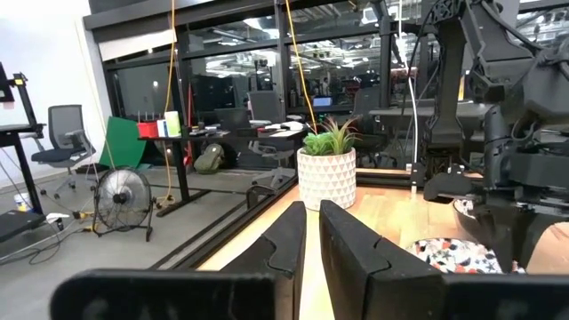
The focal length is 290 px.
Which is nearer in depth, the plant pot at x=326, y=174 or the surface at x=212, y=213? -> The plant pot at x=326, y=174, I think.
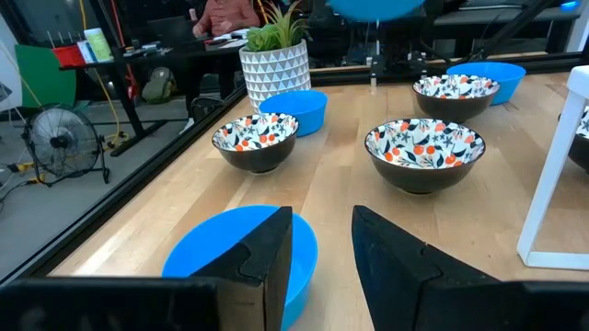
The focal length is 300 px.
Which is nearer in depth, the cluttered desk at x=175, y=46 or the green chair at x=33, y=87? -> The cluttered desk, I think.
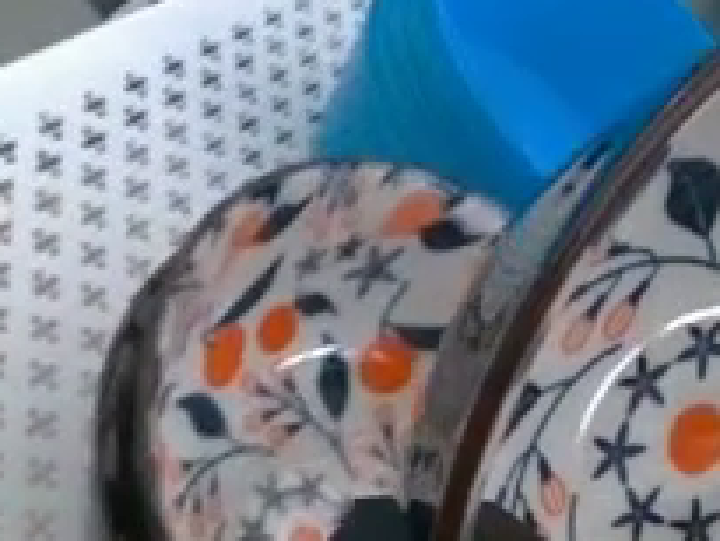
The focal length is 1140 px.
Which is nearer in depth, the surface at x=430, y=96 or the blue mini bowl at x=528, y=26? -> The surface at x=430, y=96, I think.
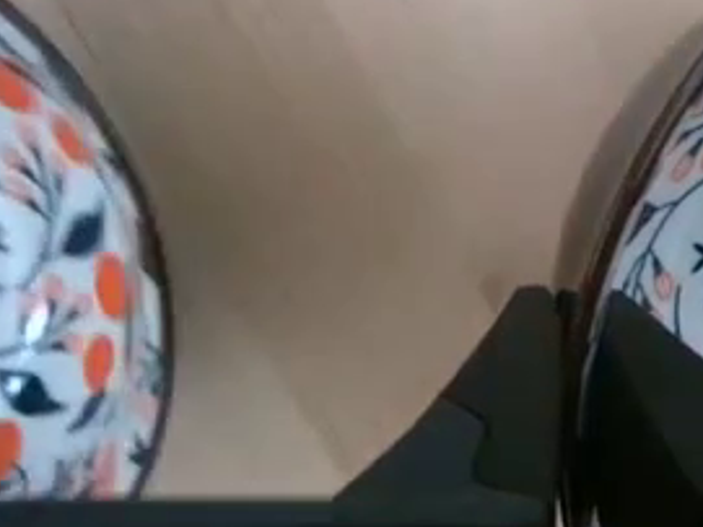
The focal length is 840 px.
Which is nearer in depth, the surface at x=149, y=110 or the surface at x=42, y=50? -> The surface at x=42, y=50, I think.
